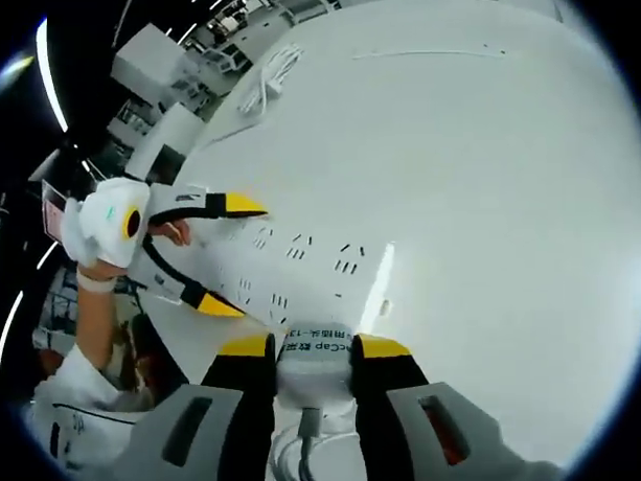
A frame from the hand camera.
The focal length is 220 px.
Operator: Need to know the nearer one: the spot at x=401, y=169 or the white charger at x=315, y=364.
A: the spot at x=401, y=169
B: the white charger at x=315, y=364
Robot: B
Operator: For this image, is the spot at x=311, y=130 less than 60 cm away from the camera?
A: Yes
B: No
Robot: A
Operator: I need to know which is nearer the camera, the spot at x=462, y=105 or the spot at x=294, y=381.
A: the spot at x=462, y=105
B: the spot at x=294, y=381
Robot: B
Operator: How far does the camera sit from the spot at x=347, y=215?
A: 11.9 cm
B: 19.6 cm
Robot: B
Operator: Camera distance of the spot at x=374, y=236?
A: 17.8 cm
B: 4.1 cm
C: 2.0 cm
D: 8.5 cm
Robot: A
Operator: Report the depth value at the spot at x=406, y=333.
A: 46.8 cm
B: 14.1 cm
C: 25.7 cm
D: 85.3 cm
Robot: B
